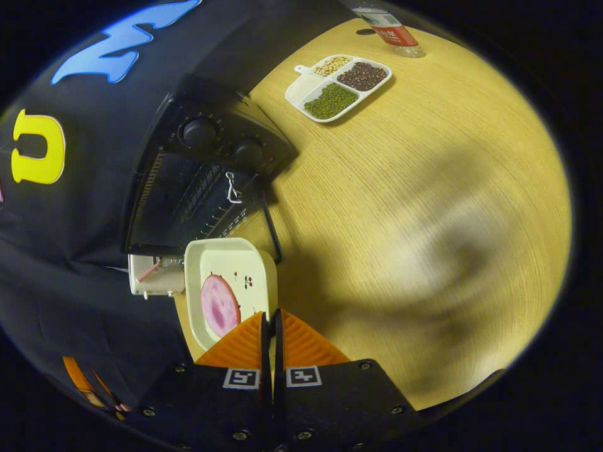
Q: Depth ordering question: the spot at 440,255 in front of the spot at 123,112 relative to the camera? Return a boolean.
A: True
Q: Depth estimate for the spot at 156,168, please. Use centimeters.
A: 17.9 centimeters.
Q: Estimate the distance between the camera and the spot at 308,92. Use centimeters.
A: 24.1 centimeters.
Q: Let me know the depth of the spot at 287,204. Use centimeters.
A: 26.7 centimeters.
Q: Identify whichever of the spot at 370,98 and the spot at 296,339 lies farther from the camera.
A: The spot at 370,98.
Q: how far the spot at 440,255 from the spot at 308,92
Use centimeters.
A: 29.1 centimeters.
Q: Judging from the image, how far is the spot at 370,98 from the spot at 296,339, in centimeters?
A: 28.7 centimeters.
